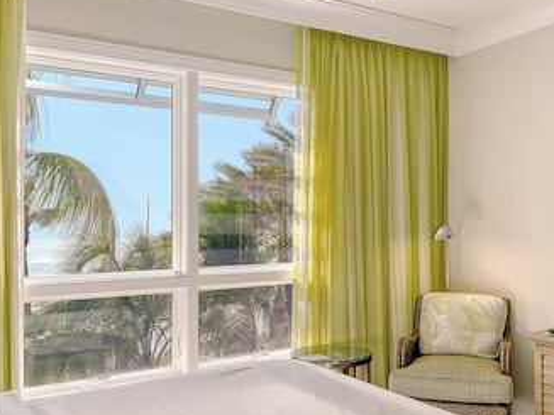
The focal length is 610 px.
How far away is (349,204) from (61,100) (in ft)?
6.17

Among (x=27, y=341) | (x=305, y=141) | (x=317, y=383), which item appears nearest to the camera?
(x=317, y=383)

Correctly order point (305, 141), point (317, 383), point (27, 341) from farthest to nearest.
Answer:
point (305, 141) → point (27, 341) → point (317, 383)

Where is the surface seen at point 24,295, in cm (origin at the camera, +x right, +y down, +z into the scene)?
(-133, 48, 338)

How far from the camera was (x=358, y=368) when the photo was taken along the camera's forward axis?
412 centimetres

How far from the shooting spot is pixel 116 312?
3.70 m

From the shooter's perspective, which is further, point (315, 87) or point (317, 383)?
point (315, 87)

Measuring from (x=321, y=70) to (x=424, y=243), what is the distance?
147 centimetres

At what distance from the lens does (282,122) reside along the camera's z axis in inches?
169

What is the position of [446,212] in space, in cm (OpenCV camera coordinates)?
(132, 4, 465)

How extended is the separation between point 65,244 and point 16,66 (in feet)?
3.16

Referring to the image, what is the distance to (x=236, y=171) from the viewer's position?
412 centimetres

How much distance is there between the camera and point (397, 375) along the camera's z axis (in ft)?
11.9

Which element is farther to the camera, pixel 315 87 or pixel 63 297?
pixel 315 87

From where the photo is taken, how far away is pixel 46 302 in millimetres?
3481

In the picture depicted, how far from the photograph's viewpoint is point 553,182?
151 inches

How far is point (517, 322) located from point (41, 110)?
10.8 feet

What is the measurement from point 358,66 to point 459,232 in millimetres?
1459

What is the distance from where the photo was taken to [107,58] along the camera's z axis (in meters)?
3.62

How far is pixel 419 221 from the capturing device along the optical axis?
449cm

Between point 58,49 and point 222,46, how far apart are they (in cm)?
96

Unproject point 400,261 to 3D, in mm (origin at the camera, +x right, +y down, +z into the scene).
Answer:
(911, 399, 4386)

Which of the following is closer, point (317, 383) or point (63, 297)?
point (317, 383)
